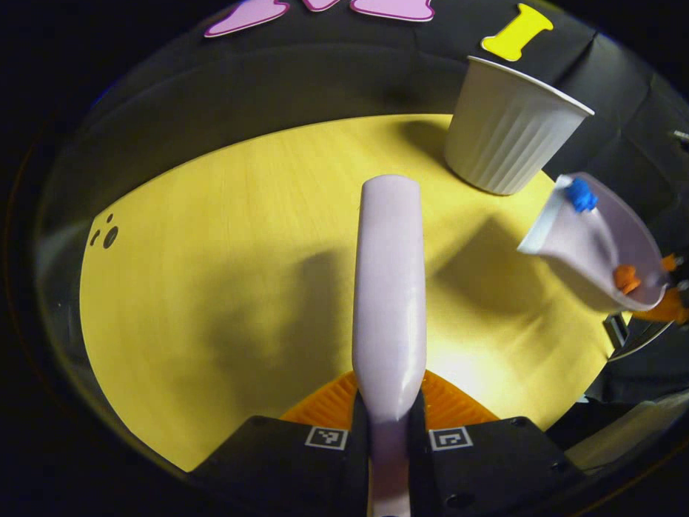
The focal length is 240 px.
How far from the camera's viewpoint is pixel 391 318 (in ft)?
0.340

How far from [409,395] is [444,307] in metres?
0.136

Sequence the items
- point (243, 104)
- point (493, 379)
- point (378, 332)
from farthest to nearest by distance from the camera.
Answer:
point (243, 104) > point (493, 379) > point (378, 332)

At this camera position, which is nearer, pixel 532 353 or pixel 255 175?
pixel 532 353

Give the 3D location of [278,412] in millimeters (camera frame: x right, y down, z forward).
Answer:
(-67, 154, 166)

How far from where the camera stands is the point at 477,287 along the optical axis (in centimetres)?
21.7

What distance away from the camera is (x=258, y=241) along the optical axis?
247mm

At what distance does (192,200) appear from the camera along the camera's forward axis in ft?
0.916

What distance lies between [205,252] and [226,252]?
3.1 cm

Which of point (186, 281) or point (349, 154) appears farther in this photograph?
point (349, 154)

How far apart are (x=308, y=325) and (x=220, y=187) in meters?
0.247

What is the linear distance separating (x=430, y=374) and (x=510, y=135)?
0.941ft

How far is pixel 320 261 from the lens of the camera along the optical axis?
235mm

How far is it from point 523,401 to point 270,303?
0.286m

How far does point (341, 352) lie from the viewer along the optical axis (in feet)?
0.634

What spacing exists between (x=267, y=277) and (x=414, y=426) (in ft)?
0.639

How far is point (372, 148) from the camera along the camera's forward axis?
1.062 ft

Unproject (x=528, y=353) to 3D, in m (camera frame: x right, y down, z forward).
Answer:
(0.189, 0.118, 0.175)

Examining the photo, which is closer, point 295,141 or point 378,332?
point 378,332

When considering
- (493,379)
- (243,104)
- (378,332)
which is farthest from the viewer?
(243,104)

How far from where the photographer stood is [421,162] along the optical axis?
1.017ft

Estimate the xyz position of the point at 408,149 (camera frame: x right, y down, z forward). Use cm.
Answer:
(9.4, -19.5, 32.6)

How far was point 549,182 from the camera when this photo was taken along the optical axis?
1.027ft
